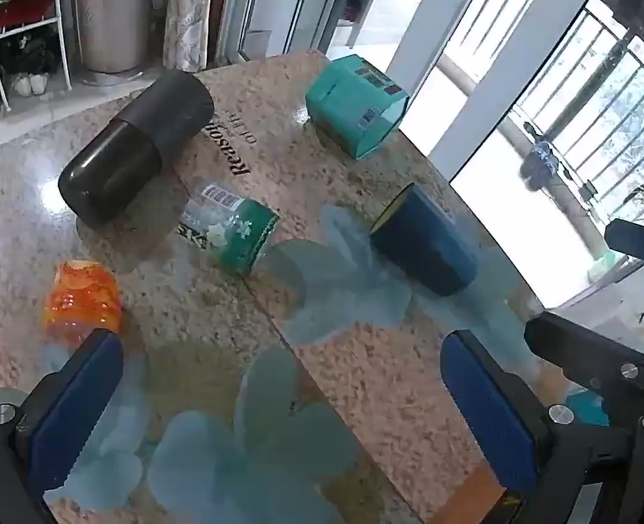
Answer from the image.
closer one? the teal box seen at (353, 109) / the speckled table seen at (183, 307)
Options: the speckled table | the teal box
the speckled table
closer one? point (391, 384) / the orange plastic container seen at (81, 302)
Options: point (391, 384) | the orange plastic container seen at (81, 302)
the orange plastic container seen at (81, 302)
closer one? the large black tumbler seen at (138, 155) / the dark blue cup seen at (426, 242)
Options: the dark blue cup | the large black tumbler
the large black tumbler
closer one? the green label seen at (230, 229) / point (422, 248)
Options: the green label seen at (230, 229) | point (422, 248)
the green label seen at (230, 229)
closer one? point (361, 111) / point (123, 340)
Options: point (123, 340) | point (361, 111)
point (123, 340)
